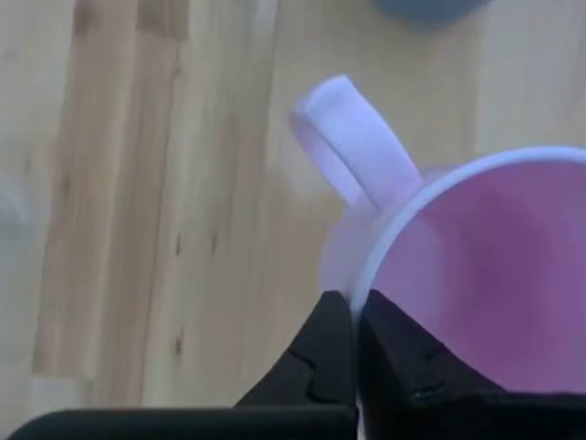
1. In this image, which is closer: the spot at pixel (282, 346) or the handle at (348, 144)?
the handle at (348, 144)
2. In this picture, how far from the camera is the spot at pixel (314, 20)?
0.372 m
3. What distance is the spot at pixel (184, 363) from the camera at?
0.352 m
